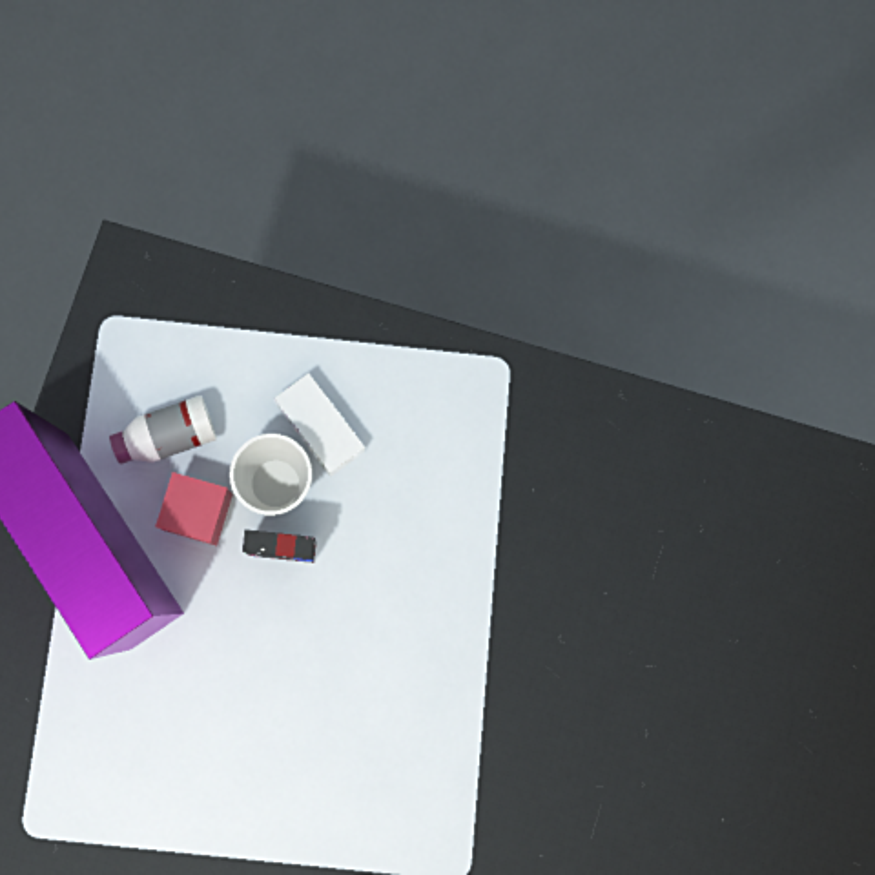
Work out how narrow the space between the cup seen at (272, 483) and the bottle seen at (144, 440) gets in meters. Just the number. 0.040
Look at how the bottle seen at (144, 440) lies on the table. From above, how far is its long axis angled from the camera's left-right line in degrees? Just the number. 21
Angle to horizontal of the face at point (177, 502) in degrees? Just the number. 0
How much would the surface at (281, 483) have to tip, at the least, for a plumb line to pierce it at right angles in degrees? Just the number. 0
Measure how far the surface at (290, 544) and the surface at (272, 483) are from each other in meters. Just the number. 0.107
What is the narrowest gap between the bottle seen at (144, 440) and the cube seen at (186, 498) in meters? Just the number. 0.021
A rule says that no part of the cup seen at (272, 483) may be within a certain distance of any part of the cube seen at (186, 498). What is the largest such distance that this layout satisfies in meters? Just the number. 0.009
